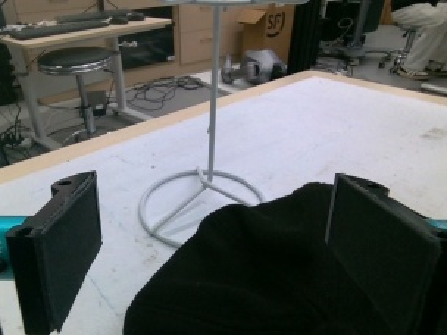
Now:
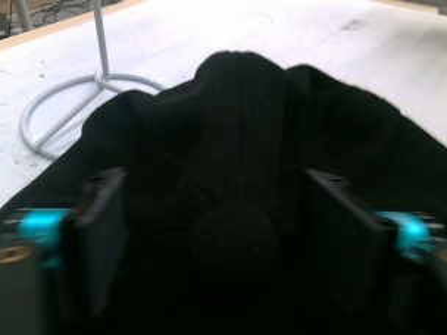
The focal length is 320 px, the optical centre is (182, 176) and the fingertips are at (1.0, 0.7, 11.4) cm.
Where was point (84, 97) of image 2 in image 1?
[190, 191]
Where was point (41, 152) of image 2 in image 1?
[156, 235]
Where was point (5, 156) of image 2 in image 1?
[127, 234]
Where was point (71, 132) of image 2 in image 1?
[178, 219]
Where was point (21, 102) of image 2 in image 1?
[138, 188]
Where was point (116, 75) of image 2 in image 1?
[215, 172]
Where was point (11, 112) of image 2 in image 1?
[131, 197]
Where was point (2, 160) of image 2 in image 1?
[126, 238]
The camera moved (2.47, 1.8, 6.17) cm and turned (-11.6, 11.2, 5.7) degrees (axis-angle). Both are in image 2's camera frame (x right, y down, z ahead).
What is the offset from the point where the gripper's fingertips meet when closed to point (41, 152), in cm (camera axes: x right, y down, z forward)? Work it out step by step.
Match in image 1: (156, 235)
Lens distortion: small
Without the rotation = (156, 235) rotated by (11.6, -11.2, -5.7) degrees = (95, 176)
Shift in x = 95 - 41 = 54 px
Pixels from centre = 95 - 182 = -87 px
Depth = (focal length * move right - pixels from centre * move ahead) / shift = (320 * 2.47 - (-87) * 6.17) / 54 = (790.4 - (-536.79)) / 54 = 1327.19 / 54 = 24.6 cm
Right of the camera = (x - centre x) * depth / focal length = (41 - 182) * 24.6 / 320 = -10.8 cm
Down from the camera = (y - centre y) * depth / focal length = (152 - 176) * 24.6 / 320 = -1.8 cm
Offset = (right, down, depth) - fingertips = (-10.8, -1.8, 24.6) - (1.0, 0.7, 11.4) = (-11.8, -2.5, 13.2) cm
Between the fingers? no
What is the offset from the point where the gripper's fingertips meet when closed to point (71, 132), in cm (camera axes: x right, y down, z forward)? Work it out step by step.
Match in image 1: (178, 219)
Lens distortion: small
Without the rotation = (178, 219) rotated by (11.6, -11.2, -5.7) degrees = (116, 157)
Shift in x = 116 - 71 = 45 px
Pixels from centre = 116 - 182 = -66 px
Depth = (focal length * move right - pixels from centre * move ahead) / shift = (320 * 2.47 - (-66) * 6.17) / 45 = (790.4 - (-407.22)) / 45 = 1197.62 / 45 = 26.6 cm
Right of the camera = (x - centre x) * depth / focal length = (71 - 182) * 26.6 / 320 = -9.2 cm
Down from the camera = (y - centre y) * depth / focal length = (132 - 176) * 26.6 / 320 = -3.7 cm
Offset = (right, down, depth) - fingertips = (-9.2, -3.7, 26.6) - (1.0, 0.7, 11.4) = (-10.2, -4.4, 15.2) cm
Between the fingers? no
